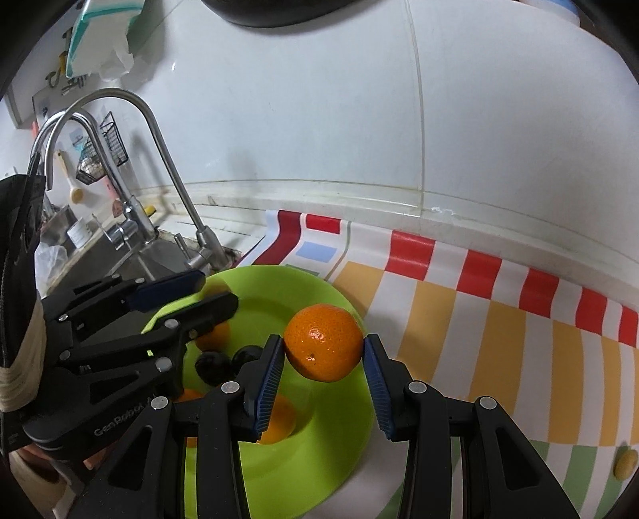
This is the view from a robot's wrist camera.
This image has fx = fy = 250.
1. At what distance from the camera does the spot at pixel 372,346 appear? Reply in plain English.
The z-distance from the camera to the spot at pixel 372,346 is 10.1 centimetres.
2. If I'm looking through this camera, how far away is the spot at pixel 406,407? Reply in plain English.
In camera coordinates, the spot at pixel 406,407 has a depth of 6.8 centimetres.
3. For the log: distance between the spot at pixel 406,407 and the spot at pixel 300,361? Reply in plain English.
The Euclidean distance from the spot at pixel 406,407 to the spot at pixel 300,361 measures 5.2 centimetres.
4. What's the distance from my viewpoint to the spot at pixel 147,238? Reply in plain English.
The spot at pixel 147,238 has a depth from the camera of 40.6 centimetres.
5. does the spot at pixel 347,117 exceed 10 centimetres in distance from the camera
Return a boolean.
true
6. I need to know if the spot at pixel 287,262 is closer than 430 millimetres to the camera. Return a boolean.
true
